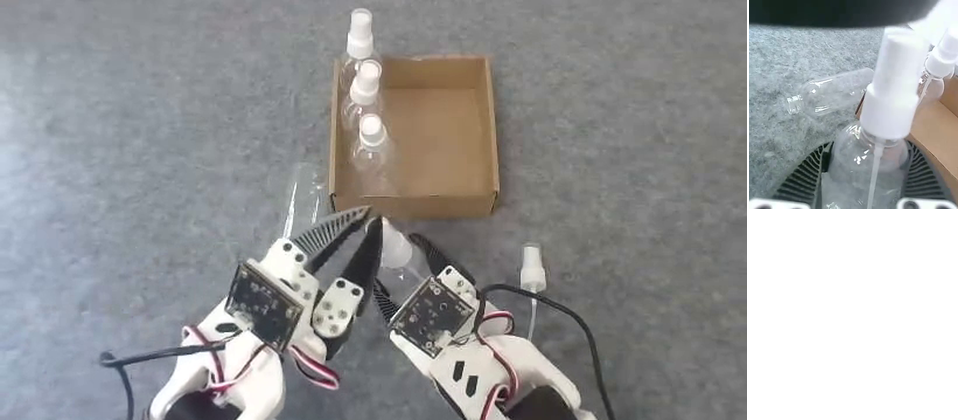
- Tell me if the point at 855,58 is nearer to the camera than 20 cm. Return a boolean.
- false
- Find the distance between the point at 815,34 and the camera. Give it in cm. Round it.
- 34 cm
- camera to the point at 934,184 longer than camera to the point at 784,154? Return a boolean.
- false
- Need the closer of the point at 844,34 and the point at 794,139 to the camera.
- the point at 794,139
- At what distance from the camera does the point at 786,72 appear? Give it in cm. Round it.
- 27 cm
